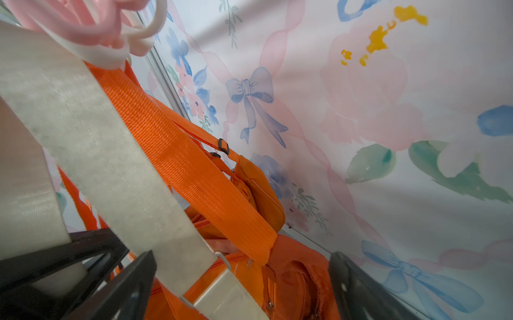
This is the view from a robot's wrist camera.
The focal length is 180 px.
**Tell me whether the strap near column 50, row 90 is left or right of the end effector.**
Left

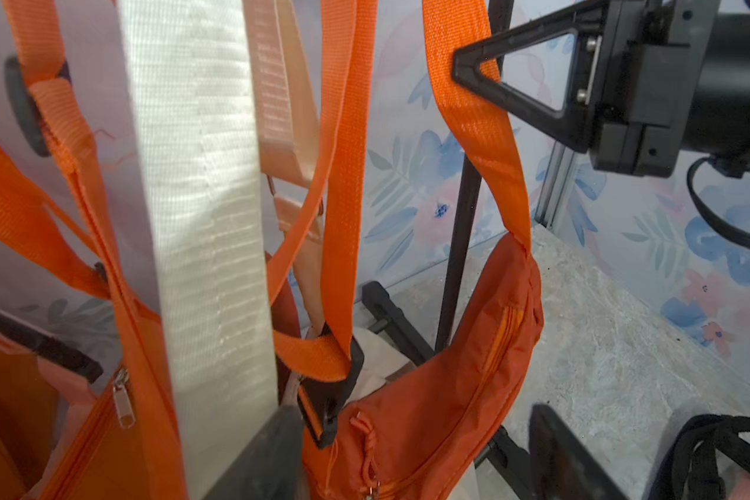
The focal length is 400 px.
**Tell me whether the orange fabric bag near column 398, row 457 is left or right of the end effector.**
Left

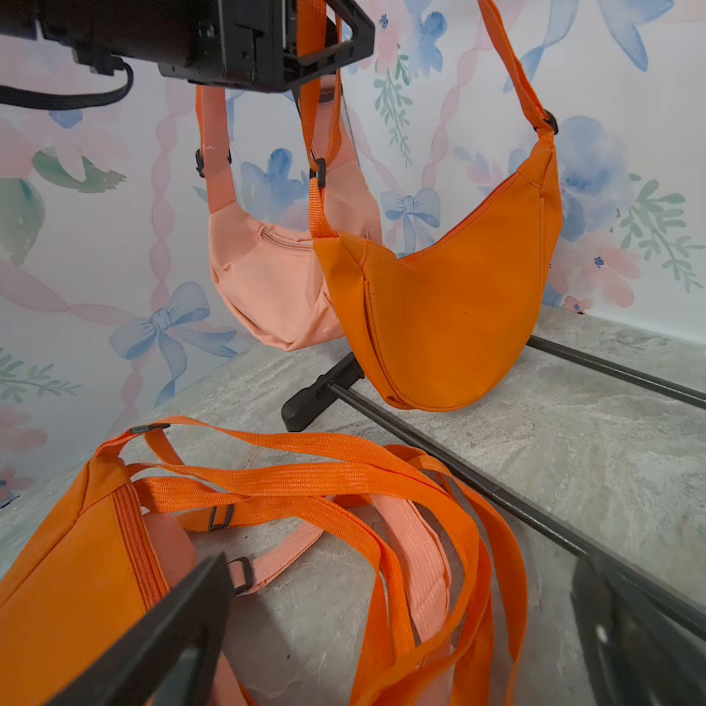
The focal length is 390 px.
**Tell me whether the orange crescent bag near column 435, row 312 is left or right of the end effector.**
Right

